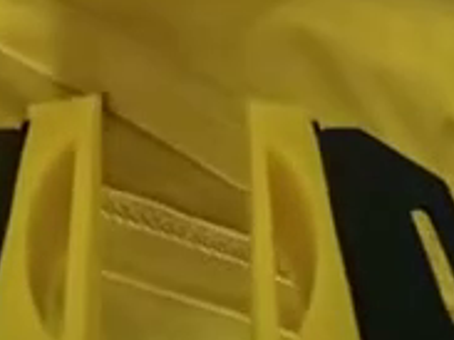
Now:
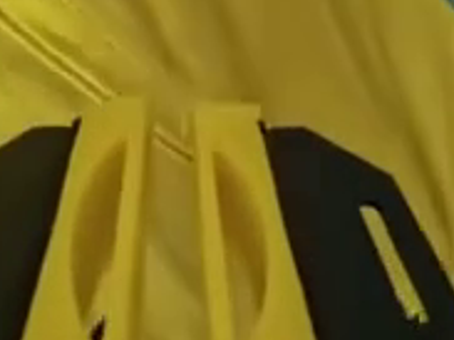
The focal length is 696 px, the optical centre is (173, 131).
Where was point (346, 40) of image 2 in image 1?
[326, 67]
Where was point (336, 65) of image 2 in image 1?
[319, 105]
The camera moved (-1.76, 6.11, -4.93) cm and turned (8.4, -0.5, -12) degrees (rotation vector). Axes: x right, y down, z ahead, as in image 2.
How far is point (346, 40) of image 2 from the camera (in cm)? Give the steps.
Same point in image 1: (326, 67)
Lens distortion: small
Corrected for the turn = (326, 67) rotated by (-8.4, 0.5, 12) degrees = (332, 202)
Disparity in y = 202 - 40 = 162 px
Pixels from centre = 202 - 131 = 71 px
Depth = (focal length · move down - pixels from centre · move ahead) / disparity = (696 · 6.11 - 71 · (-4.93)) / 162 = (4252.56 - (-350.03)) / 162 = 4602.59 / 162 = 28.4 cm
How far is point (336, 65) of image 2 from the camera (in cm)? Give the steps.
Same point in image 1: (319, 105)
Lens distortion: small
Corrected for the turn = (319, 105) rotated by (-8.4, 0.5, 12) degrees = (318, 239)
Disparity in y = 239 - 65 = 174 px
Pixels from centre = 239 - 131 = 108 px
Depth = (focal length · move down - pixels from centre · move ahead) / disparity = (696 · 6.11 - 108 · (-4.93)) / 174 = (4252.56 - (-532.44)) / 174 = 4785 / 174 = 27.5 cm
